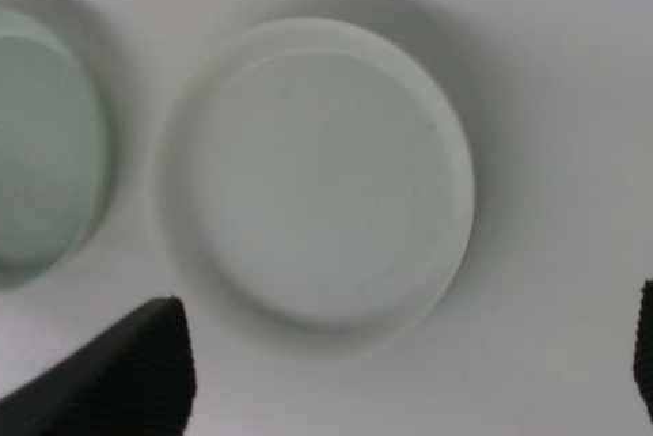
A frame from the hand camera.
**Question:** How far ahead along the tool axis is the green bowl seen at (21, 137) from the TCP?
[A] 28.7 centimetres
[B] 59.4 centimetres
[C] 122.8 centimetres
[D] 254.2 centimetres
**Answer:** [A]

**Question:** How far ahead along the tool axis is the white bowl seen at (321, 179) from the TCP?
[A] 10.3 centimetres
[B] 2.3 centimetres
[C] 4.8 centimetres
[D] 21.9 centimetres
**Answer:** [D]

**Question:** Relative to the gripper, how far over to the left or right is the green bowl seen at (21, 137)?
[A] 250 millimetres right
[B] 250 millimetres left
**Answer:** [B]

